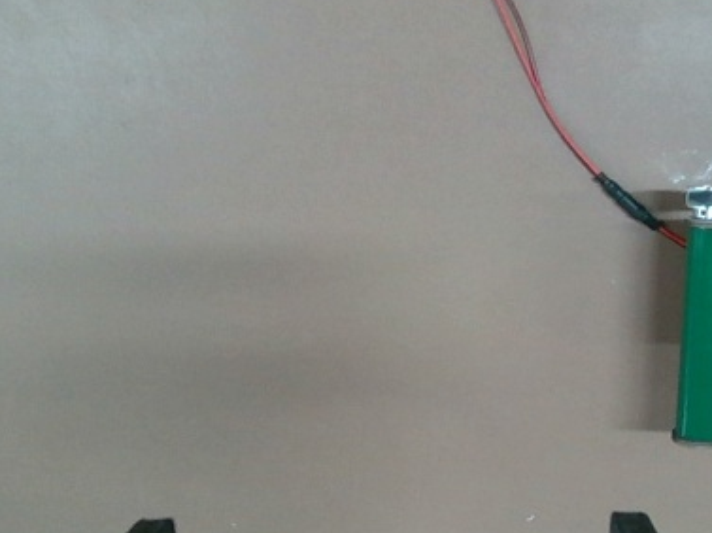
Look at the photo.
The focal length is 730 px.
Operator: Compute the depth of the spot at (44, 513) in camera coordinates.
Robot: Maybe 0.664 m.
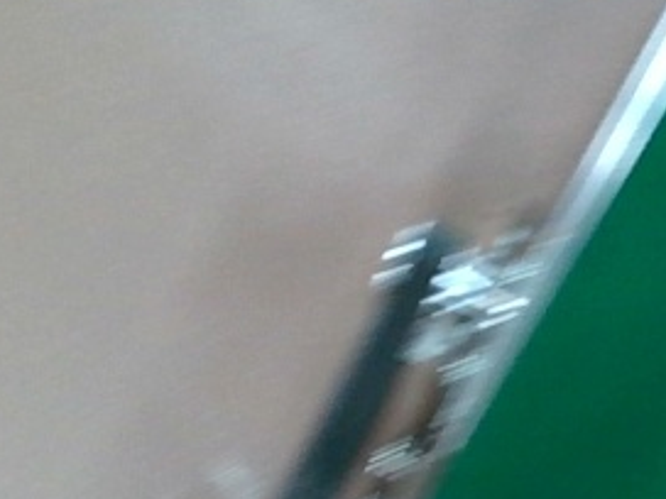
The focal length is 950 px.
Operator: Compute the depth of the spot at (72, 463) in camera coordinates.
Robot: Maybe 0.275 m.
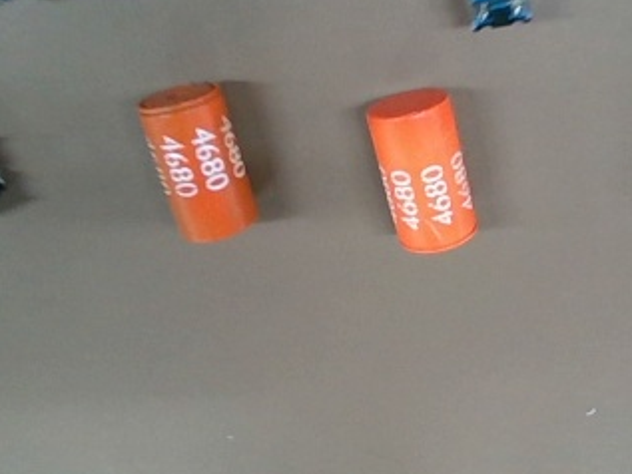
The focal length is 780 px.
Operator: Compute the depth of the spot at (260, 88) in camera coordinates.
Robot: Maybe 0.438 m.
